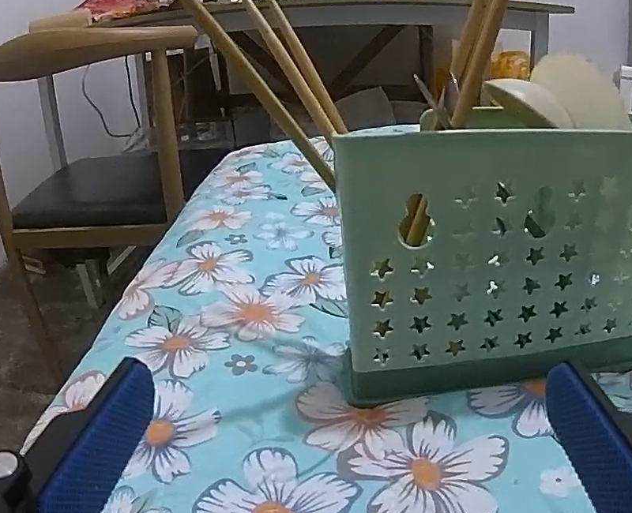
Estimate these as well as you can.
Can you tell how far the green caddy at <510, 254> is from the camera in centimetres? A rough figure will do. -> 21
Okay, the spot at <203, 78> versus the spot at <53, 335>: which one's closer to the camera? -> spot at <53, 335>
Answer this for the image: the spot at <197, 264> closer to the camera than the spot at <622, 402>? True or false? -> false
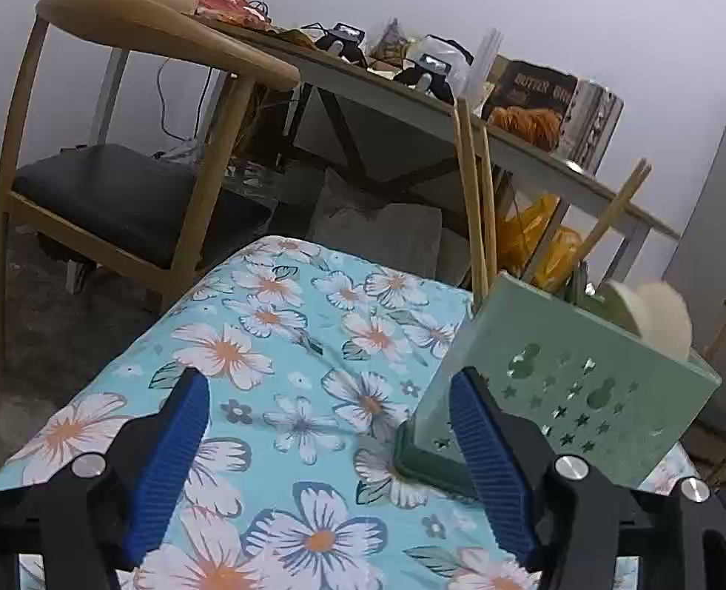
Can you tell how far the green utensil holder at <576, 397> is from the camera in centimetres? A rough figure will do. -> 25
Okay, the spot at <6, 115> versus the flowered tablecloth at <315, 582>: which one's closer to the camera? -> flowered tablecloth at <315, 582>
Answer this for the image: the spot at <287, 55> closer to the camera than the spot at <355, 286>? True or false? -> false
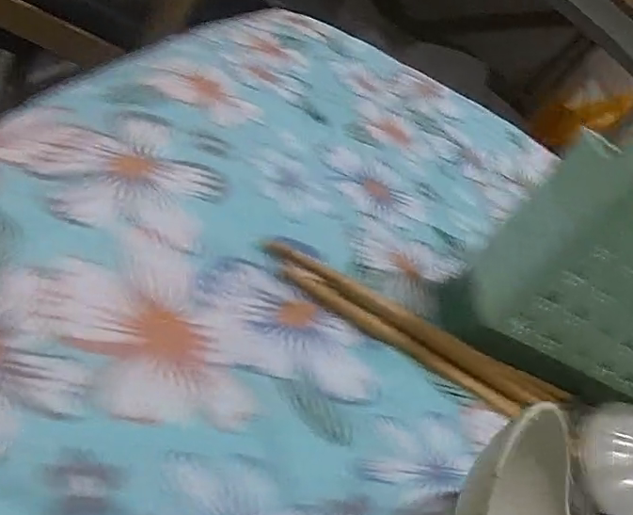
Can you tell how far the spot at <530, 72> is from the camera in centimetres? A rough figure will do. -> 161
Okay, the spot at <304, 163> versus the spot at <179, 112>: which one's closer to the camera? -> spot at <179, 112>
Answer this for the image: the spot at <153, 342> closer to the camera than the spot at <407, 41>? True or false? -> true
